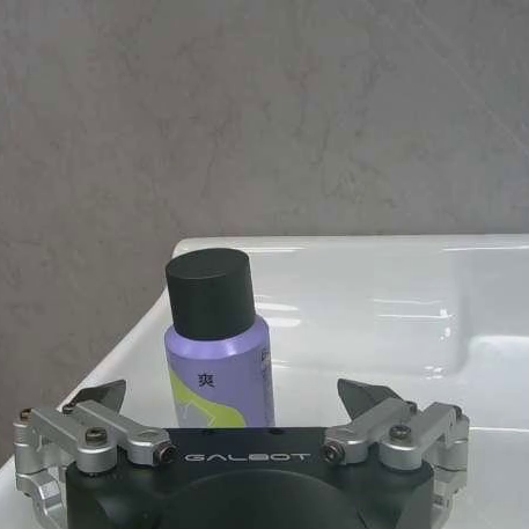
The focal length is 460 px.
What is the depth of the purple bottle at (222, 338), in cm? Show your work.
Physical size ≈ 4.2 cm
Opposite edges: (166, 342), (269, 335)
Apparent size = √((269 − 166)² + (342 − 335)²) = 103 px
Depth = focal length × physical size ÷ apparent size = 460 × 4.2 ÷ 103 = 18.8 cm
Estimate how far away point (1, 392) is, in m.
0.563
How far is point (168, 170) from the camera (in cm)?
36.7
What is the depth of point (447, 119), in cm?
29.1
